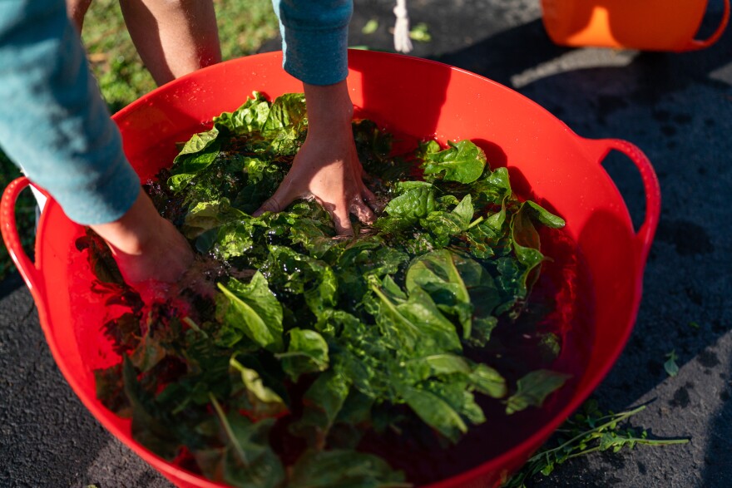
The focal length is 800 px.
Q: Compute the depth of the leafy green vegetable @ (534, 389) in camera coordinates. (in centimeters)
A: 70.7 cm
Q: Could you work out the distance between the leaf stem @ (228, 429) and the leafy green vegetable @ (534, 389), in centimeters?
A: 26.9 cm
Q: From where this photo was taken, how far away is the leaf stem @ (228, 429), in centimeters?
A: 66.1 cm
